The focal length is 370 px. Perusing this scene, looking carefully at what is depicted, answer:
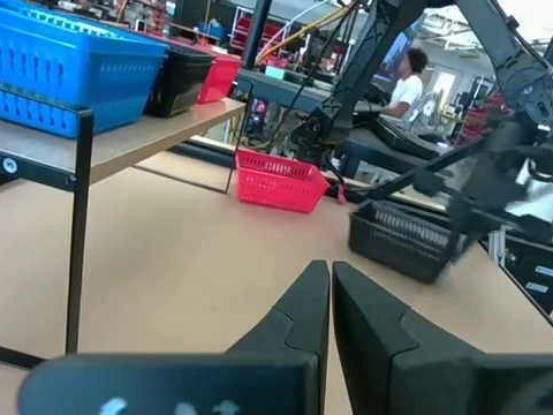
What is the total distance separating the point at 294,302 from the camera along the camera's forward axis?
0.249ft

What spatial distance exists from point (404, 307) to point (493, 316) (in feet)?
1.632

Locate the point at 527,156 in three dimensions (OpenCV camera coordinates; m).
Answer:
(0.312, -0.064, 0.445)

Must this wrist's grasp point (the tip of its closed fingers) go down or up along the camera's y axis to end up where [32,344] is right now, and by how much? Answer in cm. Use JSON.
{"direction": "down", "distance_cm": 8.0}

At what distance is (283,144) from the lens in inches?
30.86

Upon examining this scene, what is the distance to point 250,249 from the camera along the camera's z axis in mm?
485

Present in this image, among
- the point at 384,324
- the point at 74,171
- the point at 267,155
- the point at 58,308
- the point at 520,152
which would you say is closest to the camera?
the point at 384,324

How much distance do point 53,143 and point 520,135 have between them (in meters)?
0.498

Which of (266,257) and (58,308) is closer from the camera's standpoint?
(58,308)

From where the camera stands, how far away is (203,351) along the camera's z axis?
1.026 ft

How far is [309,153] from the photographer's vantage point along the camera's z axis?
0.722 meters

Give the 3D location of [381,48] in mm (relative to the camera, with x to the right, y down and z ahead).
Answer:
(177, -265, 614)

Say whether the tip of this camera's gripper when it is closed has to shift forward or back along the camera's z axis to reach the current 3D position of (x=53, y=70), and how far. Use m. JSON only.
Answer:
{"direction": "forward", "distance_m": 0.118}

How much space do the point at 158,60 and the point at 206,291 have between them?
0.222 meters

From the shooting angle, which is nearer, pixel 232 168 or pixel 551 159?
pixel 551 159

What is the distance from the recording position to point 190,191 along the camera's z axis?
1.942 feet

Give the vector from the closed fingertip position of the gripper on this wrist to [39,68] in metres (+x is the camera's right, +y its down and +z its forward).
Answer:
(-0.156, -0.102, 0.119)

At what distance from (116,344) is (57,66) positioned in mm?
204

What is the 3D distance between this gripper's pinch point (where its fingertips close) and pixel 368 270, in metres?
0.422

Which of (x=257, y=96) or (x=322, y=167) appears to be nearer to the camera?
(x=322, y=167)

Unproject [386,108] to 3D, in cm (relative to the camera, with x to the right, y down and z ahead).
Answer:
(38.3, -34.1, 127.5)

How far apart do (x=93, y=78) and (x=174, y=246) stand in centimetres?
25.0

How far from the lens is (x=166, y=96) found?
0.357m

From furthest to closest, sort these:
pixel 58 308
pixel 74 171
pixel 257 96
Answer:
pixel 257 96 > pixel 58 308 > pixel 74 171

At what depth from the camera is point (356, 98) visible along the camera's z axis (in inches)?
26.36

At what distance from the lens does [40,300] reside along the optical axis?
0.320 metres
